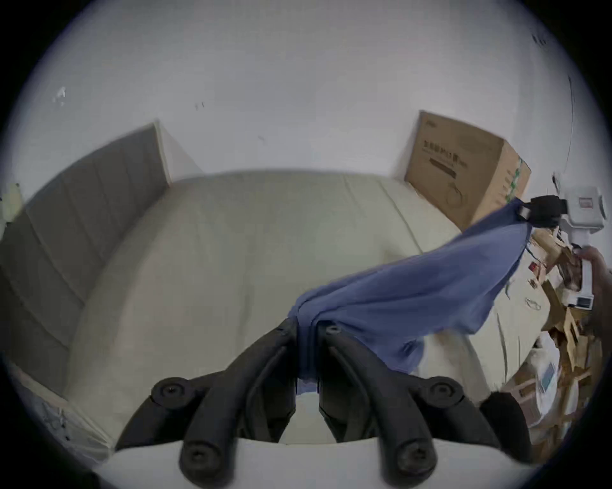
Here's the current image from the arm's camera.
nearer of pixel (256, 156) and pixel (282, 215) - Pixel (282, 215)
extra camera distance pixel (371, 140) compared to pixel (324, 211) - 27.5 cm
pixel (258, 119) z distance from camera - 75.1 cm
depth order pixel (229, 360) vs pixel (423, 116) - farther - Pixel (423, 116)
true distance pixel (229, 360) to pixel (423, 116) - 143.1 cm
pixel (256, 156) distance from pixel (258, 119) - 20.8 cm
